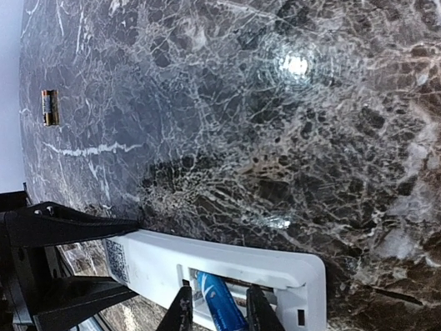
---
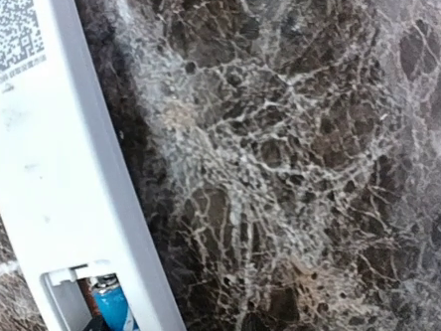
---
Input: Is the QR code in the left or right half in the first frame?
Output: Left
